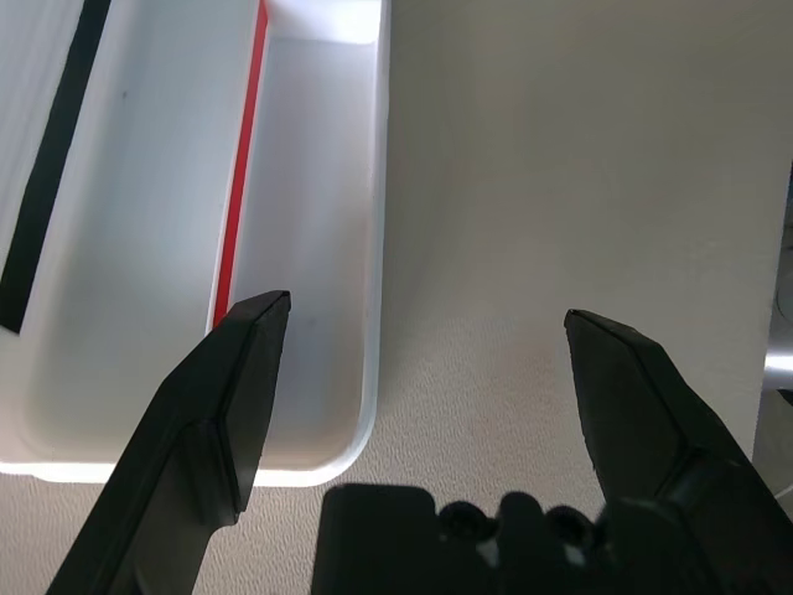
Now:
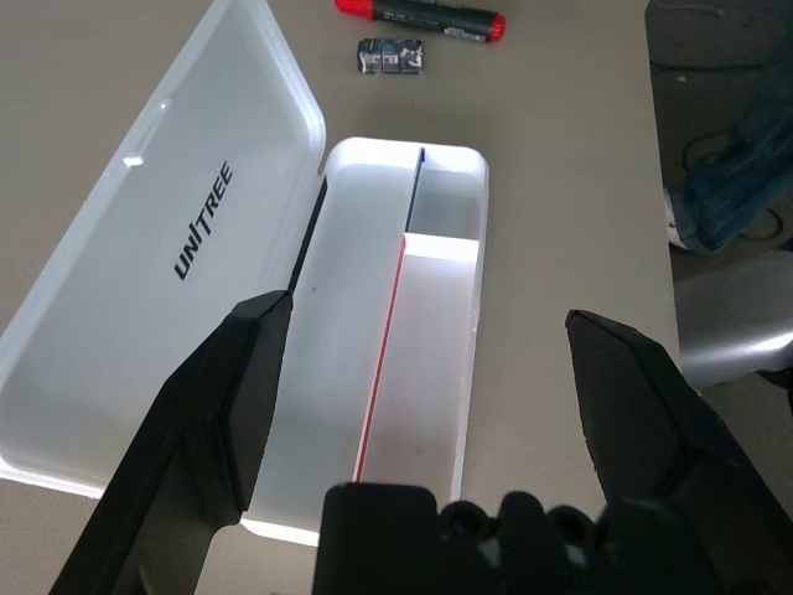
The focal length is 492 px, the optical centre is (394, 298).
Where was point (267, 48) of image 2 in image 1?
out of view
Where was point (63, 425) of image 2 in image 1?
out of view
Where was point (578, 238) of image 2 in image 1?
[631, 163]
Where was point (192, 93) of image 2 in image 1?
out of view
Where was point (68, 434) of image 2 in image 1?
out of view
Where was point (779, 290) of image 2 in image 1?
out of view
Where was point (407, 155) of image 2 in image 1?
out of view
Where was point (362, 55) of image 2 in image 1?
out of view
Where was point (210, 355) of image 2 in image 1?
on the gripper
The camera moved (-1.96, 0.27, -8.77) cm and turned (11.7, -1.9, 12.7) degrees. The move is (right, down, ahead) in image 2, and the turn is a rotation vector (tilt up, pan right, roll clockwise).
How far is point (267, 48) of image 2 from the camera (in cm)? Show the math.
Same point in image 1: out of view, so can't triangulate
Estimated depth ≈ 22.5 cm
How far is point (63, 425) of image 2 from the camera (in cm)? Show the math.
Same point in image 1: out of view, so can't triangulate
Estimated depth ≈ 13.1 cm
